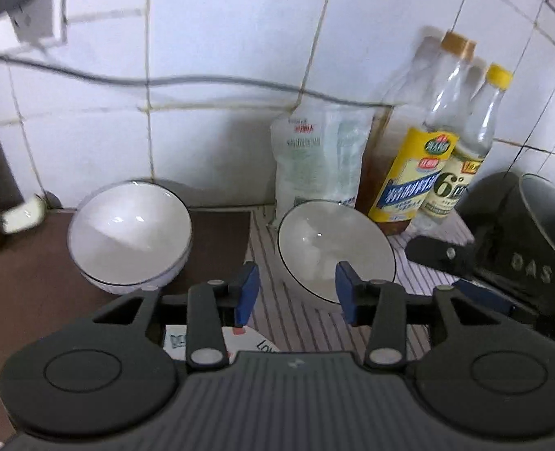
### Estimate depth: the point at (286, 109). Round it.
12 inches.

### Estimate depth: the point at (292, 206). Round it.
13 inches.

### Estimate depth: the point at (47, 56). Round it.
7 inches.

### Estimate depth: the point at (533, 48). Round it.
10 inches.

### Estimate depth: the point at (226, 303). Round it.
4 inches.

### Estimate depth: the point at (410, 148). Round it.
11 inches.

